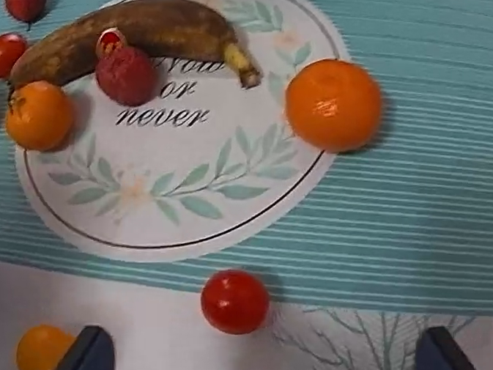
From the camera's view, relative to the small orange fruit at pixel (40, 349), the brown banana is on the right.
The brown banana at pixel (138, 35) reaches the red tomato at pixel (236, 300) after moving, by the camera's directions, 2.4 inches to the right, 5.3 inches down and 2.3 inches back.
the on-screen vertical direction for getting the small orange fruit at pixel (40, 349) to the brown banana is up
